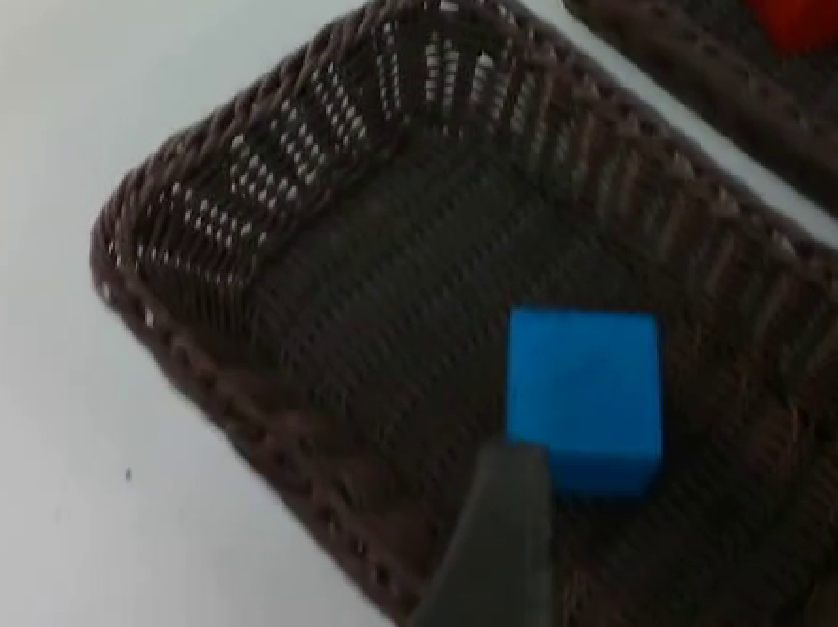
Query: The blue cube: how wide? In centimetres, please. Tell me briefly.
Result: It measures about 4.9 cm.
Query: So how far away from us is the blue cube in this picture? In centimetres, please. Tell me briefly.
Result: Somewhere near 37.1 cm.
